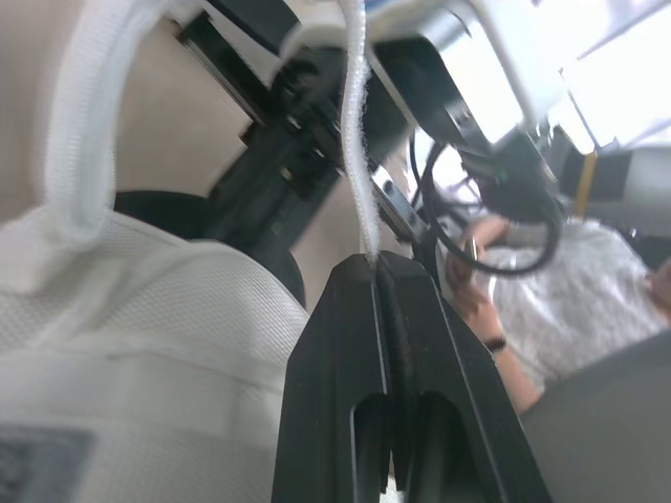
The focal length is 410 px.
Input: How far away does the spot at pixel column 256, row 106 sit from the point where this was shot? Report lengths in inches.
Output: It's roughly 6.3 inches from the lens.
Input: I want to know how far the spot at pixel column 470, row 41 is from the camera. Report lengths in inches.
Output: Roughly 4.1 inches from the viewpoint.
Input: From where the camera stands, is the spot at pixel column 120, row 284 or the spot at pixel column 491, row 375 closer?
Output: The spot at pixel column 491, row 375 is closest.
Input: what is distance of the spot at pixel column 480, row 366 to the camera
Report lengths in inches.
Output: It's about 2.4 inches away.
